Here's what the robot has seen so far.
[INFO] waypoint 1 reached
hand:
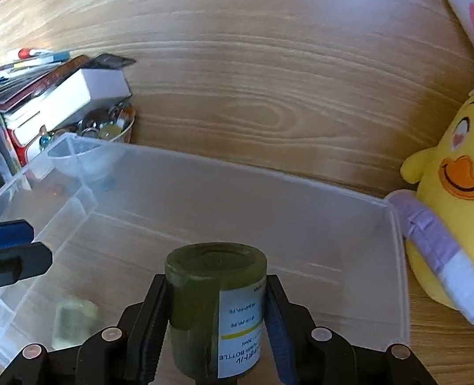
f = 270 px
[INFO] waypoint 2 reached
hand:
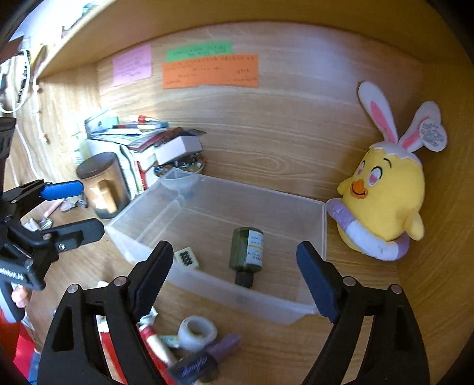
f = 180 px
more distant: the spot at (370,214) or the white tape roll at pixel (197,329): The spot at (370,214)
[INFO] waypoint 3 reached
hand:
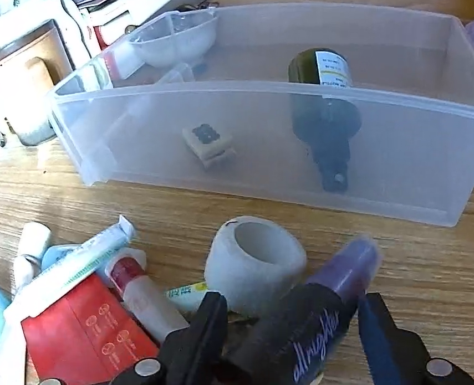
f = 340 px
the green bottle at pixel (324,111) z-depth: 136 mm
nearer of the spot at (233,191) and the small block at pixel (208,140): The small block at pixel (208,140)
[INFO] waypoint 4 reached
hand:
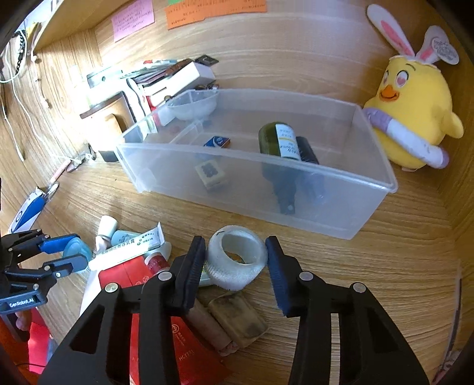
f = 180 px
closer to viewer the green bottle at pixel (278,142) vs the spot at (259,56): The green bottle at pixel (278,142)
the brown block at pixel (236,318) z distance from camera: 99 mm
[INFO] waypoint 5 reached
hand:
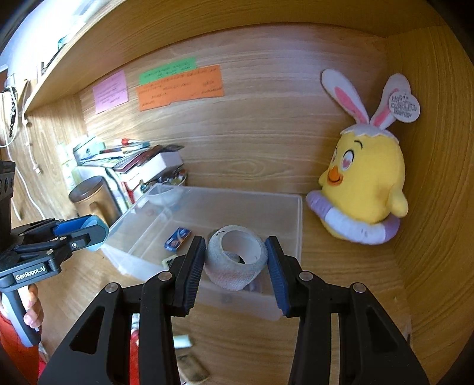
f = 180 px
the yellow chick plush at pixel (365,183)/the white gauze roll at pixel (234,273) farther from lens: The yellow chick plush
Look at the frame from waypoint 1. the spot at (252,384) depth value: 133 mm
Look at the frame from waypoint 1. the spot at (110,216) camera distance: 227 mm
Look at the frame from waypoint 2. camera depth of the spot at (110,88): 358 mm
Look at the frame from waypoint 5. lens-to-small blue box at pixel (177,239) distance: 291 mm
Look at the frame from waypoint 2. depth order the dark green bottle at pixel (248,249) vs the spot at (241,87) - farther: The spot at (241,87)
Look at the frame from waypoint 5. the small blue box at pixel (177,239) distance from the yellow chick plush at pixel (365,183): 291 mm
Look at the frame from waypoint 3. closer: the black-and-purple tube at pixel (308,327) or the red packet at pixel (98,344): The black-and-purple tube
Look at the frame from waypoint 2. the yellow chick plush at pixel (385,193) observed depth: 177 mm
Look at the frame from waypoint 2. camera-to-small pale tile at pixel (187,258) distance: 232 mm
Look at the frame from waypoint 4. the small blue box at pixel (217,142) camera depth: 250 mm
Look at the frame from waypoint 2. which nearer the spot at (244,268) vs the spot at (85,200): The spot at (244,268)
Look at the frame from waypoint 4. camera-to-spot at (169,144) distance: 138 mm
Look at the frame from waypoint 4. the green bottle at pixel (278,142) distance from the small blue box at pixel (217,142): 110 mm
